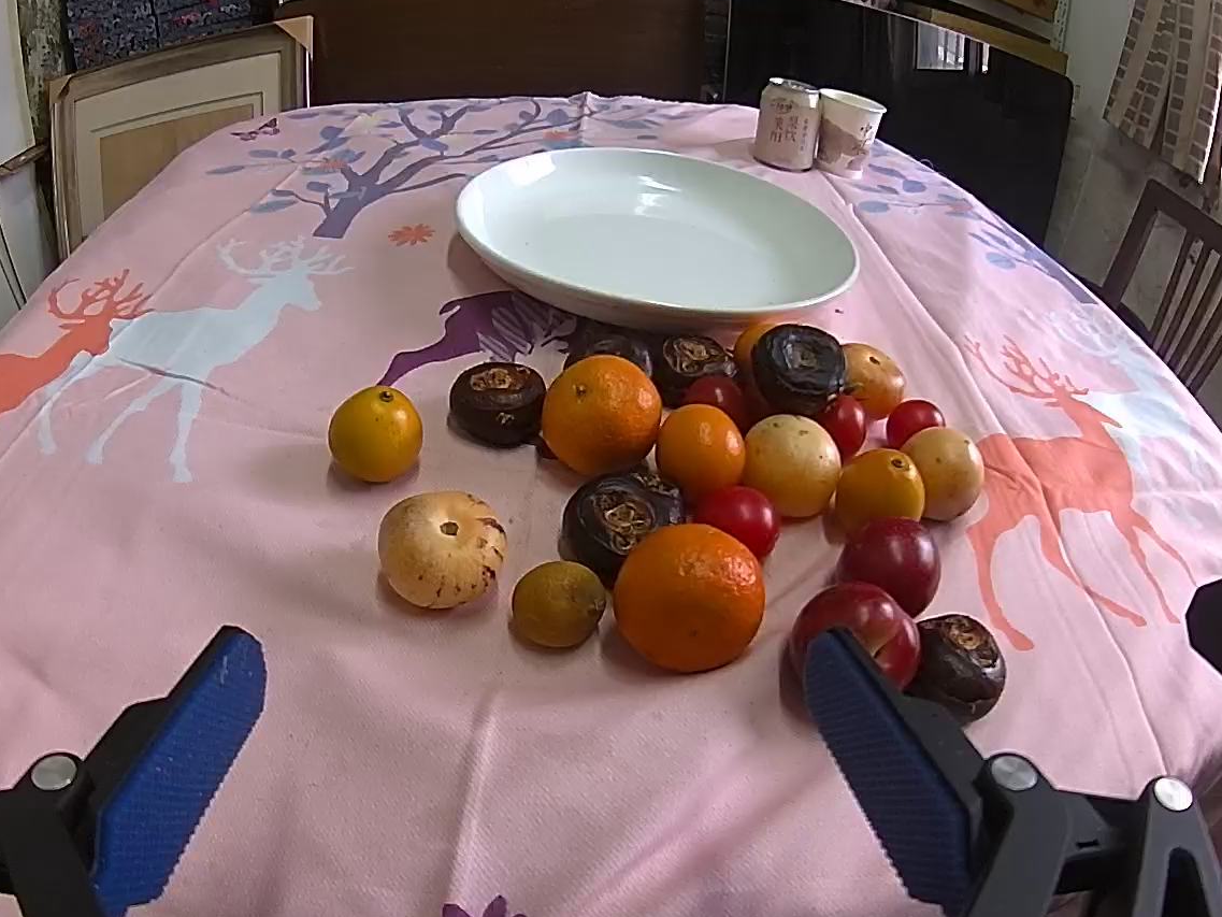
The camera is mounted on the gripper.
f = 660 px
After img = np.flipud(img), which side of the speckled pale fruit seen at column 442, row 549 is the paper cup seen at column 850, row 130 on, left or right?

right

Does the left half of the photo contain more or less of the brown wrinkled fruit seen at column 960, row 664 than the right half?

less

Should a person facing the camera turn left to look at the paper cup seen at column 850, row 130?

yes

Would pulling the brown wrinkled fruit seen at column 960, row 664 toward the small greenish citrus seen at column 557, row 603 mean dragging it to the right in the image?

no

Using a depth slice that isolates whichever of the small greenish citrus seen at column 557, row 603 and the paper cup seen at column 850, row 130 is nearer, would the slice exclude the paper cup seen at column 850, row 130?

yes

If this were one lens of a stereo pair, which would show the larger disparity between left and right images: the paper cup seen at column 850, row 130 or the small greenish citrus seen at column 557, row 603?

the small greenish citrus

